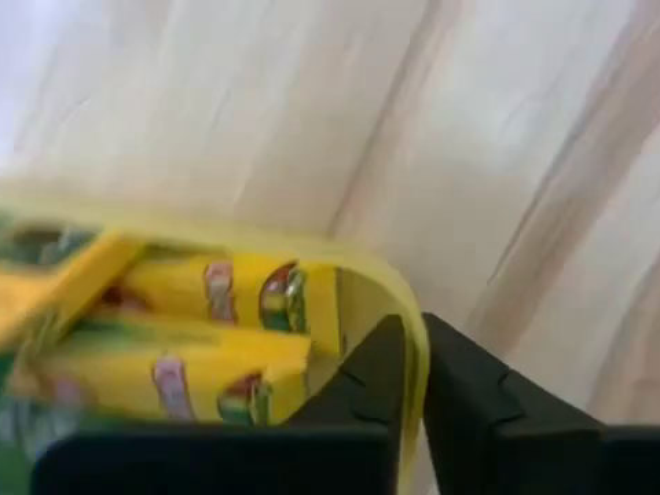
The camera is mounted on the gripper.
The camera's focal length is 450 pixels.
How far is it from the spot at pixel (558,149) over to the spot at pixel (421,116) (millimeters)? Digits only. 44
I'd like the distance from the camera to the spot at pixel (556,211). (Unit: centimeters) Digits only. 13.5
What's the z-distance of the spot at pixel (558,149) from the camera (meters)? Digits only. 0.132
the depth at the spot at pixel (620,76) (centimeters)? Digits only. 12.6
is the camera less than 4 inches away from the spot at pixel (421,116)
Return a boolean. False
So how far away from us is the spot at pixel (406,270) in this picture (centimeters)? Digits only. 14.4
